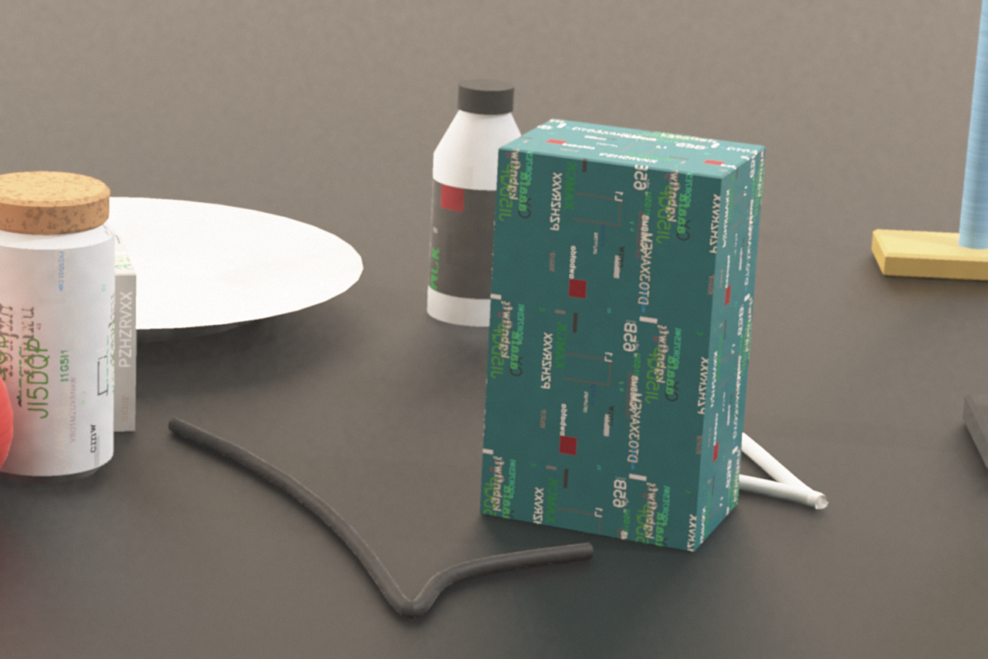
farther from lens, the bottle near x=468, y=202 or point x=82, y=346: the bottle near x=468, y=202
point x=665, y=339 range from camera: 1.15 m
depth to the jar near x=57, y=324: 1.19 m
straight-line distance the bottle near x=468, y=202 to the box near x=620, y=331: 0.32 m
